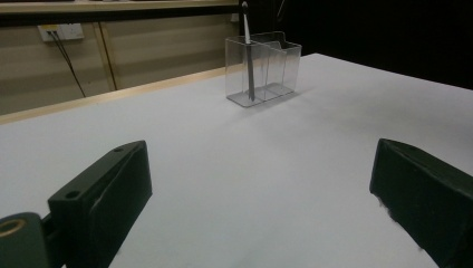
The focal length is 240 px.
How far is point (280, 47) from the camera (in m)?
0.44
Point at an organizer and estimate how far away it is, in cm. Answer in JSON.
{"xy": [273, 54], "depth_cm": 38.1}
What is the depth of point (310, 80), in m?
0.51
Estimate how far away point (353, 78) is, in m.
0.53
